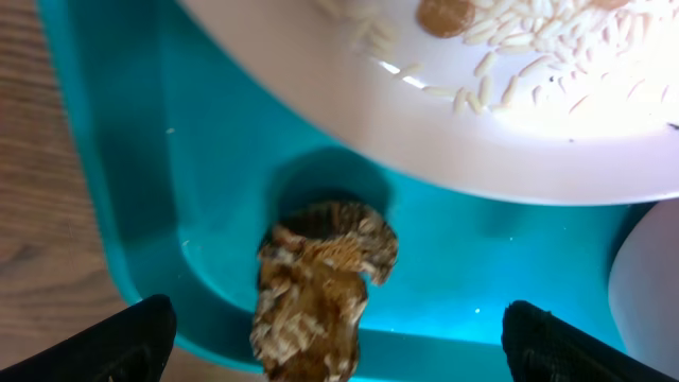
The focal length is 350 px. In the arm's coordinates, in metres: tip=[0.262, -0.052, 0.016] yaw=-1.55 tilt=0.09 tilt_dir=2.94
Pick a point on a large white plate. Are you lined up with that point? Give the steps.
Large white plate: at (599, 159)
Going straight down, the gripper lands at: (337, 301)
Error right in the image ≈ 0.061 m
Error up in the image ≈ 0.044 m
Image right, in the arm's axes = (cos(yaw), sin(yaw)) = (cos(-1.55), sin(-1.55)) = (0.021, -1.000)
Image up, in the arm's axes = (-sin(yaw), cos(yaw)) = (1.000, 0.021)
Move = error right × image right + error up × image up = 0.061 × (0.021, -1.000) + 0.044 × (1.000, 0.021) = (0.045, -0.060) m
Goal = tip + move = (0.262, -0.052) + (0.045, -0.060) = (0.307, -0.112) m
Length of the move = √(0.045² + (-0.060)²) = 0.075 m
Lined up (within 0.02 m)? 0.075 ≥ 0.02, so no
